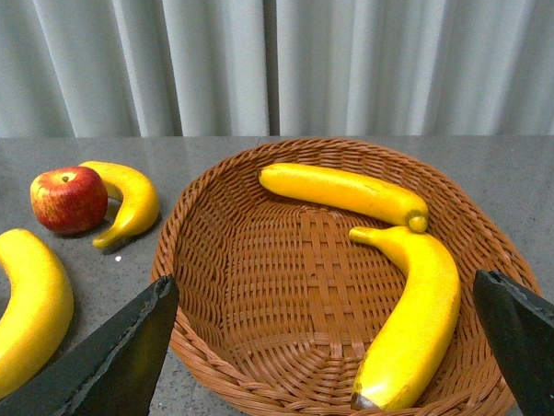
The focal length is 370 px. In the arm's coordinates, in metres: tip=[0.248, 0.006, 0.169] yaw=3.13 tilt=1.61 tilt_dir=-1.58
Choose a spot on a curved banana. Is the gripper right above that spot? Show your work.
Curved banana: pixel (413, 316)
Going straight down, the gripper lands: below the image
Offset right in the image ≈ 0.069 m
Offset up in the image ≈ 0.090 m
Image right, in the arm's axes = (cos(yaw), sin(yaw)) = (cos(3.13), sin(3.13)) = (-1.000, 0.012)
Image up, in the arm's axes = (-sin(yaw), cos(yaw)) = (-0.012, -1.000)
Move = offset right * image right + offset up * image up = 0.069 * (-1.000, 0.012) + 0.090 * (-0.012, -1.000) = (-0.070, -0.089) m
Target = tip + move = (0.248, 0.006) + (-0.070, -0.089) = (0.178, -0.083) m
Length of the move = sqrt((-0.070)^2 + (-0.089)^2) = 0.113 m
Lined up (within 0.02 m)? 0.113 >= 0.02, so no
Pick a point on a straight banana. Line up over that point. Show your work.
Straight banana: pixel (344, 192)
Going straight down, the gripper lands: below the image
Offset right in the image ≈ 0.050 m
Offset up in the image ≈ 0.261 m
Image right, in the arm's axes = (cos(yaw), sin(yaw)) = (cos(3.13), sin(3.13)) = (-1.000, 0.012)
Image up, in the arm's axes = (-sin(yaw), cos(yaw)) = (-0.012, -1.000)
Move = offset right * image right + offset up * image up = 0.050 * (-1.000, 0.012) + 0.261 * (-0.012, -1.000) = (-0.053, -0.260) m
Target = tip + move = (0.248, 0.006) + (-0.053, -0.260) = (0.195, -0.254) m
Length of the move = sqrt((-0.053)^2 + (-0.260)^2) = 0.265 m
Already lined up (within 0.02 m)? 0.265 >= 0.02, so no
